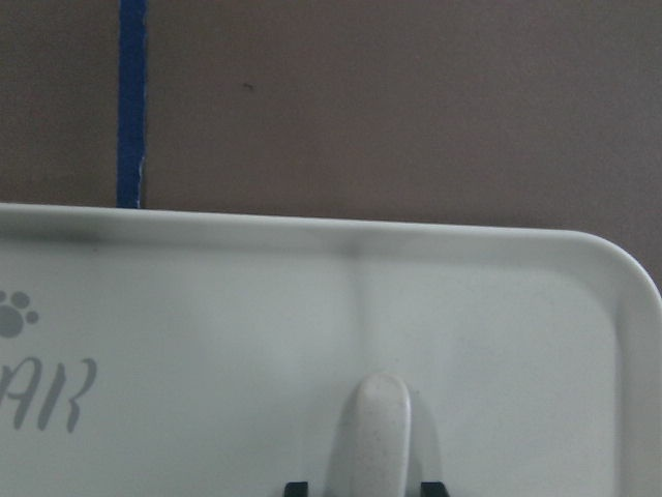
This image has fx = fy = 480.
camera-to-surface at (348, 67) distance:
6.9 inches
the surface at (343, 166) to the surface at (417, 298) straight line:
2.1 inches
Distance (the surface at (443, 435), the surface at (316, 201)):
3.6 inches
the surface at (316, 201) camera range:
6.7 inches
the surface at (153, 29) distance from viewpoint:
6.8 inches
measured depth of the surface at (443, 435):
6.3 inches
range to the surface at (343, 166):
6.7 inches
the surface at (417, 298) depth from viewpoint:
6.5 inches
